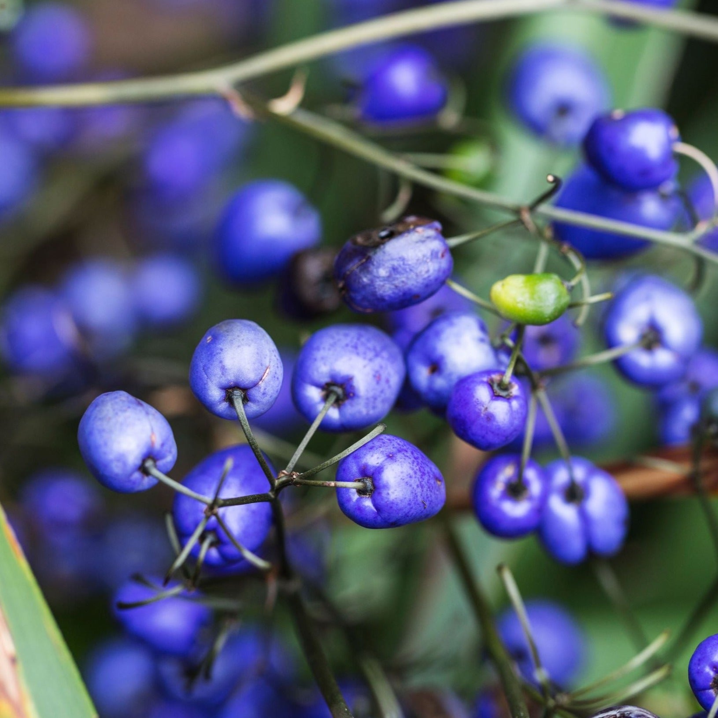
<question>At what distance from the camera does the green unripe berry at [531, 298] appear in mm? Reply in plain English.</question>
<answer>Roughly 114 mm.</answer>
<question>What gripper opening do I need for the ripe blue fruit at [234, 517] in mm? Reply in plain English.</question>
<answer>Best guess: 9 mm.</answer>
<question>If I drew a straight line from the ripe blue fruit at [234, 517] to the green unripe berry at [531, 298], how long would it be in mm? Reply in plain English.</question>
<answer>Roughly 36 mm.</answer>
